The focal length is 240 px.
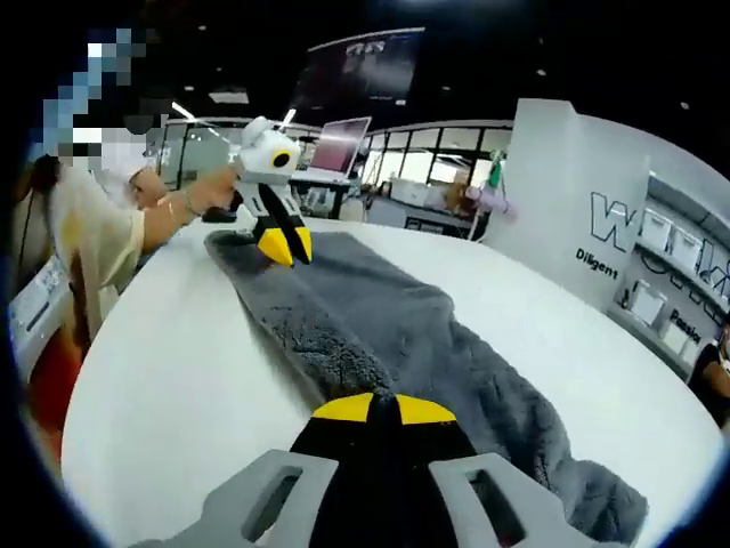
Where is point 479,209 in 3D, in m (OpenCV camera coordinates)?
(1.060, -0.783, 2.284)

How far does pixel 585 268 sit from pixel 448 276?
2344mm

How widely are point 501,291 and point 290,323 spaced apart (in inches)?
18.08

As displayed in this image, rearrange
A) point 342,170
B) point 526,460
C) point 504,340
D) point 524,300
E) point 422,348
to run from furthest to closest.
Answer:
point 342,170 → point 524,300 → point 504,340 → point 422,348 → point 526,460

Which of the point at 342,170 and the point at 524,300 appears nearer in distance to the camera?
the point at 524,300

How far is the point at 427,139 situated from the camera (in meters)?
4.309

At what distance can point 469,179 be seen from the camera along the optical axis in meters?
3.542

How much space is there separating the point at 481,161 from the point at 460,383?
4070 millimetres

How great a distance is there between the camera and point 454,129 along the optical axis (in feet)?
12.021

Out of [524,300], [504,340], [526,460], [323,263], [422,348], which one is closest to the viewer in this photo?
[526,460]

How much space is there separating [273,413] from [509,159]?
3096mm

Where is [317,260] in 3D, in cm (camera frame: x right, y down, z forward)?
(-9.5, -3.7, 36.9)

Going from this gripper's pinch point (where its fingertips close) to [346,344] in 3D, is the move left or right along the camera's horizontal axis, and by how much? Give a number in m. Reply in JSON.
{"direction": "left", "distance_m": 0.034}

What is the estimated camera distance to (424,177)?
4.459m

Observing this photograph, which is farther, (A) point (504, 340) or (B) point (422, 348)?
(A) point (504, 340)

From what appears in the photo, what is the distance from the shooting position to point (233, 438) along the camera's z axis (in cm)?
10.4

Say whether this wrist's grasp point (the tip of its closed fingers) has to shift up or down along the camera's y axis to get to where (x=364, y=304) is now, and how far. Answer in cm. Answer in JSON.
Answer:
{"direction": "up", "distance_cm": 3.2}

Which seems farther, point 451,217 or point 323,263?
point 451,217

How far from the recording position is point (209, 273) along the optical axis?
268 millimetres

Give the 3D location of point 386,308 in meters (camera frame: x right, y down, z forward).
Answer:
(0.009, 0.028, 0.279)

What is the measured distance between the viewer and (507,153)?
236.0 centimetres

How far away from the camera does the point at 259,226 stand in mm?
247

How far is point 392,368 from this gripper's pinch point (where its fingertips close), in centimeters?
6.6

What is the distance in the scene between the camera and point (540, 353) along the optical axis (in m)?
0.279

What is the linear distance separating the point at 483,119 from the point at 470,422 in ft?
13.850

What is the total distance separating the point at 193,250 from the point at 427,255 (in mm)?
521

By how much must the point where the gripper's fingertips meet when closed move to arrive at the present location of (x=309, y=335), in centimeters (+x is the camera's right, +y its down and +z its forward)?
(-6.4, -1.6, 5.1)
